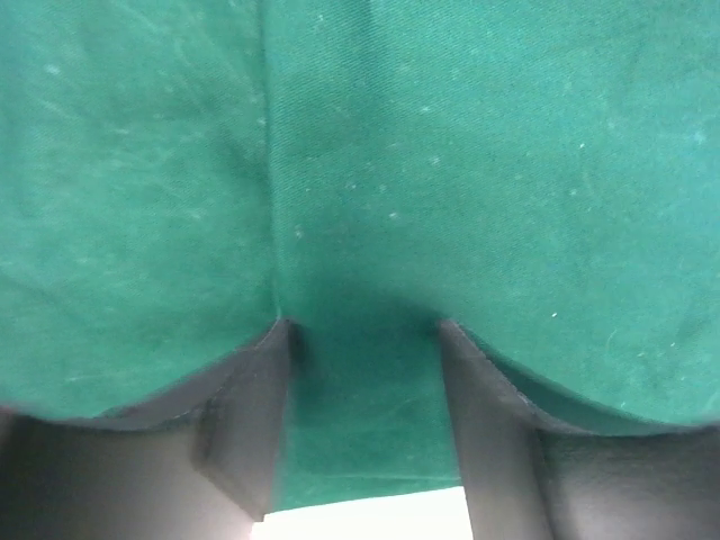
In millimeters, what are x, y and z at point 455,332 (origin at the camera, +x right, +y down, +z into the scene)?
(25, 16, 129)

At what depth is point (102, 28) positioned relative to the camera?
0.12 meters

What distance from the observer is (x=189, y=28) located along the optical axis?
0.394 ft

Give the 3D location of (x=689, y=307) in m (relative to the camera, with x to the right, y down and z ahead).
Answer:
(0.123, 0.012, 0.168)

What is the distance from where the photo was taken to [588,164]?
13.8cm

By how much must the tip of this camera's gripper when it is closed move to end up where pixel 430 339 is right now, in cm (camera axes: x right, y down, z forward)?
(2.2, 0.3, 0.2)

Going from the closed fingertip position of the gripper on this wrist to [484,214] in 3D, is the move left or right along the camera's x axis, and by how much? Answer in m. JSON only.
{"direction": "right", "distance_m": 0.037}

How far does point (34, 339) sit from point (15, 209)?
0.05 meters

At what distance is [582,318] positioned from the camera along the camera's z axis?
168 mm

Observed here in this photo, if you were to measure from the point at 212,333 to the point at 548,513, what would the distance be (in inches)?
5.20

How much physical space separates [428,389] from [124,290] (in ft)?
0.38

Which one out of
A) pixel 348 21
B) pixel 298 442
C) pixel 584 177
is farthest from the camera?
pixel 298 442

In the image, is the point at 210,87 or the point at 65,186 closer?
the point at 210,87

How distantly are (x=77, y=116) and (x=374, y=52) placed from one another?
0.308 ft

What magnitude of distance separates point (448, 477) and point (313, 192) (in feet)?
0.42

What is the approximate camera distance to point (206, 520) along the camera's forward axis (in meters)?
0.07

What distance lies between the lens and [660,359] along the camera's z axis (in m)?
0.18

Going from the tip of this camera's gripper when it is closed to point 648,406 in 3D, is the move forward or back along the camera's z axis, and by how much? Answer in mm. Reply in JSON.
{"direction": "forward", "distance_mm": 33}

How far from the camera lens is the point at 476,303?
159mm

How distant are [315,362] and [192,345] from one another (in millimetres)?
50

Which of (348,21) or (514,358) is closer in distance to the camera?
(348,21)

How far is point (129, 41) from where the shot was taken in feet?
0.40

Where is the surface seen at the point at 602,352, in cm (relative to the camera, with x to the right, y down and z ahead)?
(9.2, 3.0, 17.4)

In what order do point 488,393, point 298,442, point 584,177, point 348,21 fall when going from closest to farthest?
point 488,393, point 348,21, point 584,177, point 298,442

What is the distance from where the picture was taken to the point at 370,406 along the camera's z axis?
16.0 cm

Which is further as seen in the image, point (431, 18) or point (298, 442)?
point (298, 442)

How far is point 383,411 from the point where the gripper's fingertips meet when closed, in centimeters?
3.3
